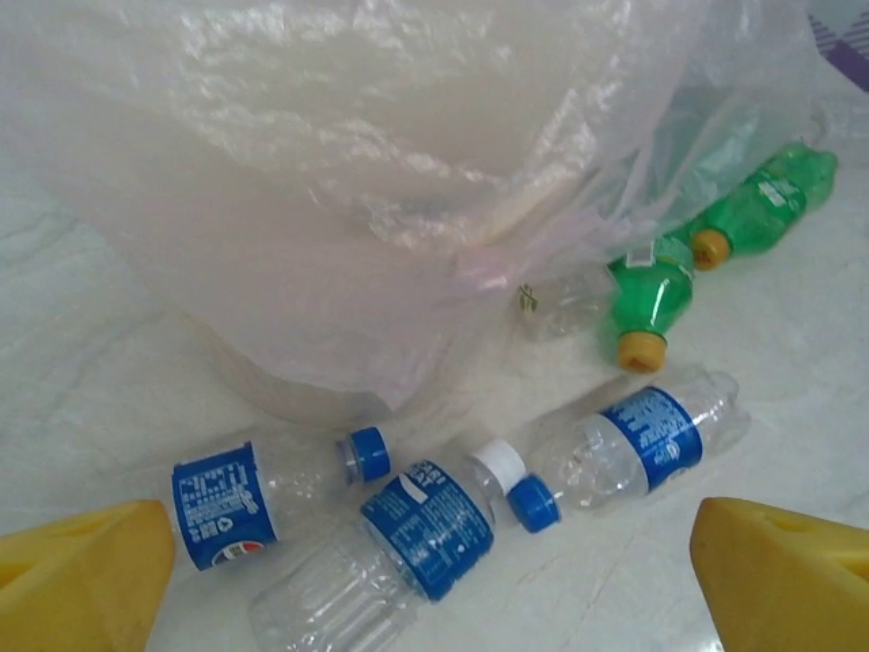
Does the small bottle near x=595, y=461 lie within 16 cm of the gripper's fingertips in a direct line? (yes/no) -> no
Seen from the wrist camera, is moving the blue label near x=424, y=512 toward the small bottle a move to the right or to the left? -> right
Would a 6 cm forward shift leave the gripper's fingertips beyond the blue label? (yes/no) -> no
